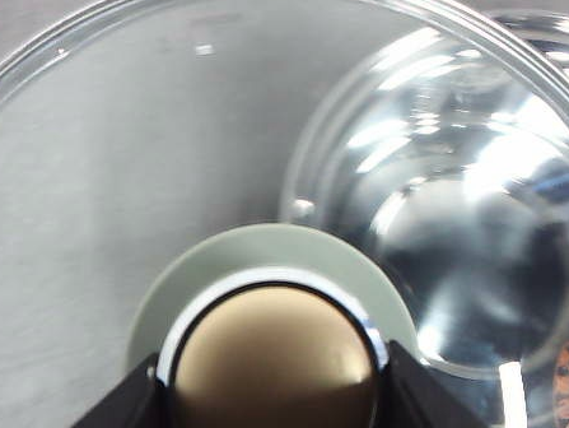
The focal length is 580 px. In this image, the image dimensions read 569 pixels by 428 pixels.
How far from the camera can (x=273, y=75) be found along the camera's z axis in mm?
461

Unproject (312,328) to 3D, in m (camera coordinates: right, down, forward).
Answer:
(0.005, 0.022, 0.110)

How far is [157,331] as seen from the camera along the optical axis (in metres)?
0.123

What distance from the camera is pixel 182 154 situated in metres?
0.444

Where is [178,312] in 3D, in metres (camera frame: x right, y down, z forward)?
(-0.022, 0.020, 0.119)

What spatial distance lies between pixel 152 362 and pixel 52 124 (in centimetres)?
38.6

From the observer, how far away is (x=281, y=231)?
127 millimetres

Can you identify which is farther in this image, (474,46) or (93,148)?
(93,148)

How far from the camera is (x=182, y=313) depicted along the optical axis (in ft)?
0.362

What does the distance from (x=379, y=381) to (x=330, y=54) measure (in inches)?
15.53

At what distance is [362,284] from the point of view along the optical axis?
13.0cm

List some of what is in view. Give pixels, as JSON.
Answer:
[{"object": "glass lid", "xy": [27, 212]}]

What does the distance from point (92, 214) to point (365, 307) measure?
348 millimetres

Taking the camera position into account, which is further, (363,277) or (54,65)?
(54,65)

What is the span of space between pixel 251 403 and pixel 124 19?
11.9 cm

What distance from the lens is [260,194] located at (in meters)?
0.433

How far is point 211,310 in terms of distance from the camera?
11.0 centimetres

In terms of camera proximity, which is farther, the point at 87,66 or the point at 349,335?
the point at 87,66
